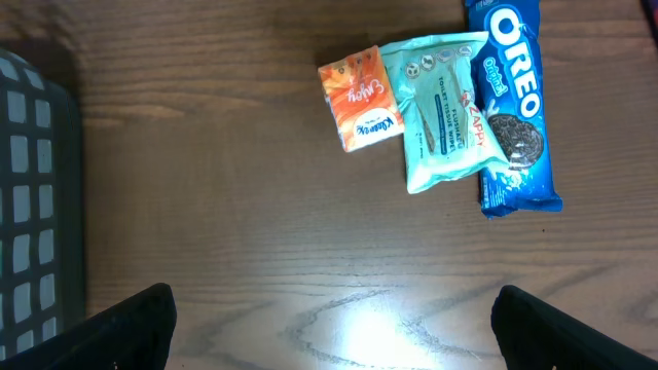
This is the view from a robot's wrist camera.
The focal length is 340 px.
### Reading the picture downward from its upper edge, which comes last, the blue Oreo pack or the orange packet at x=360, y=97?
The blue Oreo pack

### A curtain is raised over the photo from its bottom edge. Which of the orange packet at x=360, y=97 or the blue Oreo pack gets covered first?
The blue Oreo pack

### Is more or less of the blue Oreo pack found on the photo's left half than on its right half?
Less

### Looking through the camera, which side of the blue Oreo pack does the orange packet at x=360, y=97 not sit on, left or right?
Right

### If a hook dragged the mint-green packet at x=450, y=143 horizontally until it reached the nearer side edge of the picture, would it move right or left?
Right

